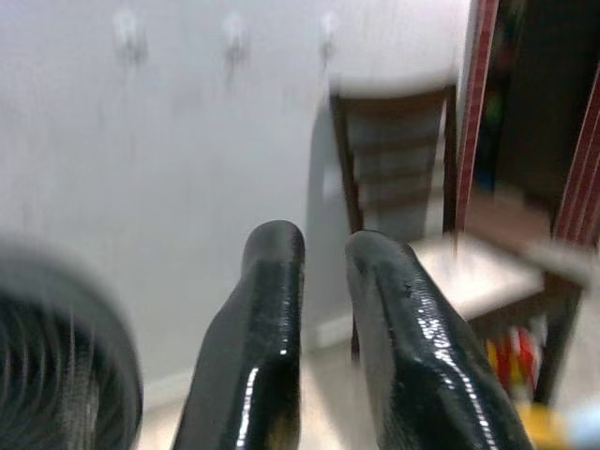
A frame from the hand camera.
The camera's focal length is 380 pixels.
- So how far away from us is the surface at (189, 98) in this picture?
1. 2.238 m 2. 0.811 m 3. 1.347 m 4. 3.718 m
- 2
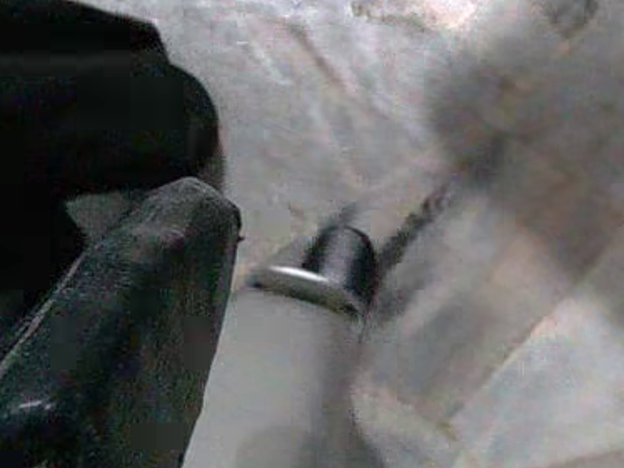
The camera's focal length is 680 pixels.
- So how far away from us is the surface at (309, 85) in this picture?
1. 0.335 m 2. 1.130 m 3. 0.615 m 4. 0.182 m
- 3
